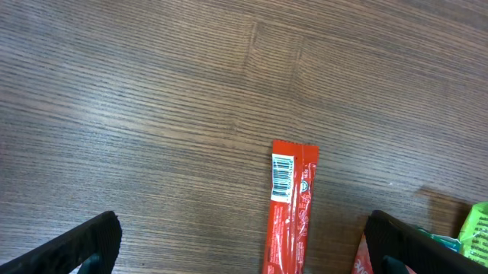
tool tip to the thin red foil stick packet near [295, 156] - 92 millimetres
